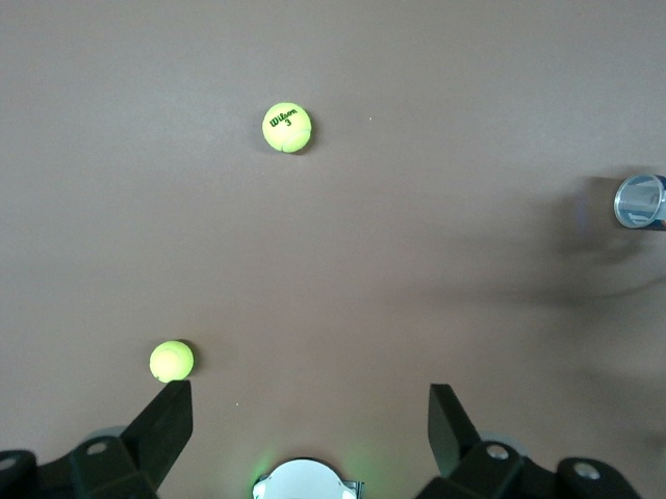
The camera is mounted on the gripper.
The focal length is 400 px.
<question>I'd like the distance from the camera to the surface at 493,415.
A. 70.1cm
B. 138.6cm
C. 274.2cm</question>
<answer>A.</answer>
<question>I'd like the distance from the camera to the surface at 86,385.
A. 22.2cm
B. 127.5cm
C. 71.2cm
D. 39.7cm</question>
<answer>C.</answer>
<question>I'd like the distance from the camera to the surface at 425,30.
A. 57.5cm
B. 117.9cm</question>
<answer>A.</answer>
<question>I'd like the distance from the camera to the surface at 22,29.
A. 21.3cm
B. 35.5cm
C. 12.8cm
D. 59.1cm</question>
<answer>D.</answer>
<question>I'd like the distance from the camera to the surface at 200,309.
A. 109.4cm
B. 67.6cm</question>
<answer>B.</answer>
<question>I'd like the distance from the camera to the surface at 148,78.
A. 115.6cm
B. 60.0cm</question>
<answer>B.</answer>
